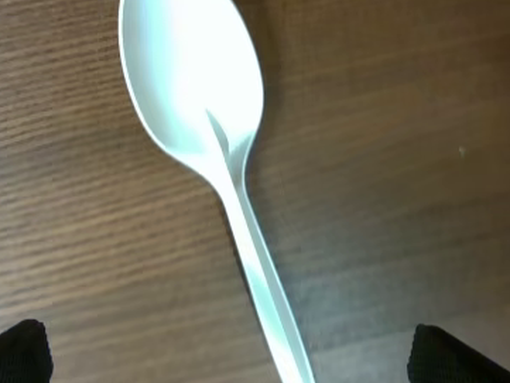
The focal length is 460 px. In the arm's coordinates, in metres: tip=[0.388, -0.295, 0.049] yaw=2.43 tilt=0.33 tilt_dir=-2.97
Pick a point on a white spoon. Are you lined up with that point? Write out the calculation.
White spoon: at (187, 51)
Spot straight below the gripper: (191, 252)
Gap right in the picture: about -0.002 m
Gap up in the picture: about 0.064 m
Picture right, in the arm's axes = (cos(yaw), sin(yaw)) = (cos(2.43), sin(2.43)) = (-0.757, 0.653)
Picture up, in the arm's axes = (-sin(yaw), cos(yaw)) = (-0.653, -0.757)
Move = gap right * picture right + gap up * picture up = -0.002 * (-0.757, 0.653) + 0.064 * (-0.653, -0.757) = (-0.040, -0.050) m
Goal = tip + move = (0.388, -0.295) + (-0.040, -0.050) = (0.348, -0.345) m
Length of the move = sqrt((-0.040)^2 + (-0.050)^2) = 0.064 m
Lined up (within 0.02 m)? 0.064 >= 0.02, so no
